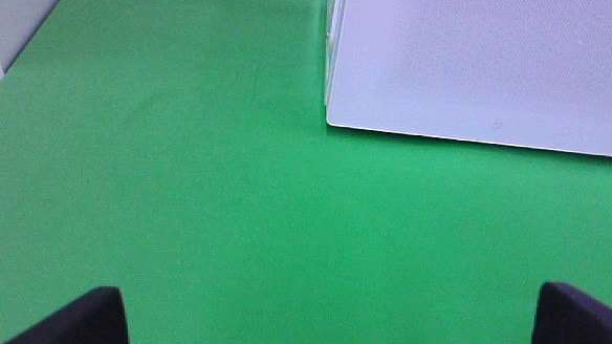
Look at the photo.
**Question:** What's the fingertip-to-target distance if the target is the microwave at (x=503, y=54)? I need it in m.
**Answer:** 0.254 m

